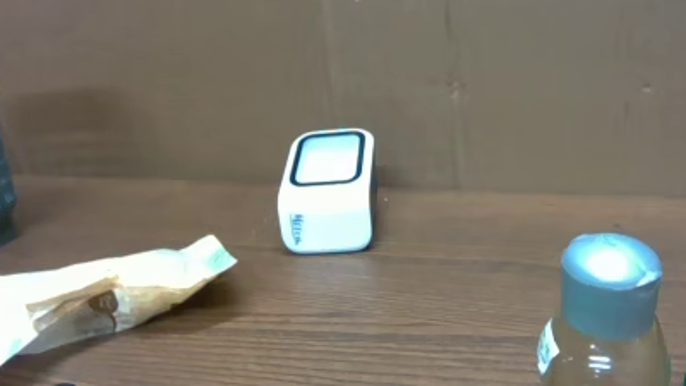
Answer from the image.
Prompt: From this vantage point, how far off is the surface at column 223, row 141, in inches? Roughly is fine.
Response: The surface at column 223, row 141 sits about 30 inches away.

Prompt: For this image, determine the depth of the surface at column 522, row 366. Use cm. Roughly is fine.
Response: Its depth is about 36 centimetres.

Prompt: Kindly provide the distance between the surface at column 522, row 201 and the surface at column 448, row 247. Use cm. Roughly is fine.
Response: Roughly 13 centimetres.

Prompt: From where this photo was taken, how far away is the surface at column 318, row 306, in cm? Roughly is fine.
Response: The surface at column 318, row 306 sits about 46 centimetres away.

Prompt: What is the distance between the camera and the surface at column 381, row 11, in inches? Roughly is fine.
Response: It's about 24 inches away.

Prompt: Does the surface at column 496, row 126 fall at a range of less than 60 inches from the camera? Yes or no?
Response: yes

